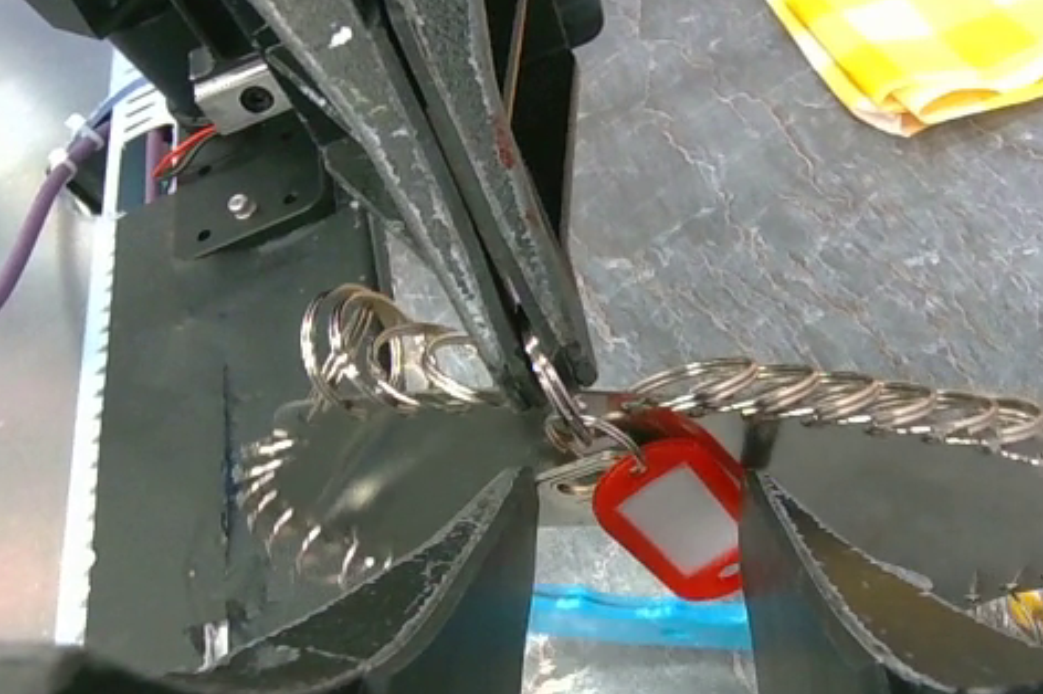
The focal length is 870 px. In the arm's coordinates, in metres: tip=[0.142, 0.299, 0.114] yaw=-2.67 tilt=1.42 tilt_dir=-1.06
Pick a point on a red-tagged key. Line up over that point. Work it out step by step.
Red-tagged key: at (670, 509)
Where the gripper would land: (639, 494)
Gap right in the picture ≈ 0.004 m
Gap up in the picture ≈ -0.002 m
Picture right, in the arm's axes = (cos(yaw), sin(yaw)) = (cos(-2.67), sin(-2.67)) = (-0.891, -0.454)
Picture up, in the arm's axes = (-sin(yaw), cos(yaw)) = (0.454, -0.891)
Move = gap right × picture right + gap up × picture up = 0.004 × (-0.891, -0.454) + (-0.002) × (0.454, -0.891) = (-0.004, 0.000) m
Goal = tip + move = (0.142, 0.299) + (-0.004, 0.000) = (0.138, 0.299) m
Distance to move = √((-0.004)² + 0.000²) = 0.004 m
Lined up to begin with (within 0.02 m)? 0.004 < 0.02, so yes
